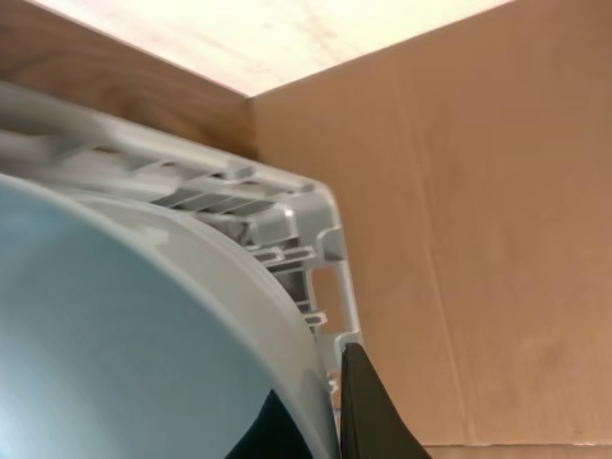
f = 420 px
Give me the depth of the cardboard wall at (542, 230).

about 36cm

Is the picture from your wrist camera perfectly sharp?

No, it's somewhat blurry

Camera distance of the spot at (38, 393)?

about 14cm

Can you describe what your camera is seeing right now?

A pale, rounded dish fills the lower left, close to the camera, with a light grey slotted rack behind it. A large brown cardboard surface takes up the right side, and there is a patch of wood grain and a pale surface near the top. Dark gripper fingertips show at the bottom edge.

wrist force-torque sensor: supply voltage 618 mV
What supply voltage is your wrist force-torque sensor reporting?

618 mV

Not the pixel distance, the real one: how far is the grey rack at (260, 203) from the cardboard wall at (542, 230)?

about 25cm

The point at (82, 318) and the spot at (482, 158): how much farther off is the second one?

about 25cm

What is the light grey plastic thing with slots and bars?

A rack, likely for dishes

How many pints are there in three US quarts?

Six pints

